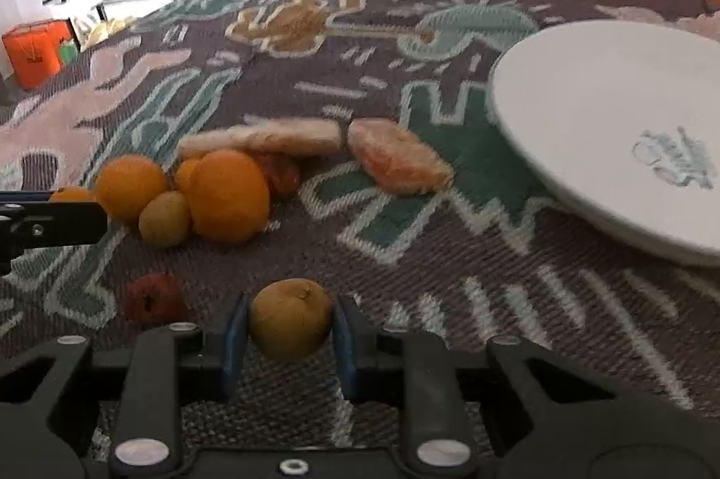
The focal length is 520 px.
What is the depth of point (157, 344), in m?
0.09
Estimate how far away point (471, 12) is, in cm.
39.1
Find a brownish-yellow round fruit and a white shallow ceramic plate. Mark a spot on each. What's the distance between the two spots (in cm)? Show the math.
Brownish-yellow round fruit: pixel (291, 318), depth ≈ 12.1 cm
White shallow ceramic plate: pixel (590, 114), depth ≈ 25.1 cm
Difference across the image ≈ 18.0 cm
Depth difference = 25.1 - 12.1 = 13.0 cm
Straight-line distance = √(difference across the image² + depth difference²) = √(18.0² + 13.0²) = 22.2 cm
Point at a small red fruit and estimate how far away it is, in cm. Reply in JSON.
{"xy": [153, 297], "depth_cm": 19.9}
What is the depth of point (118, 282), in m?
0.23
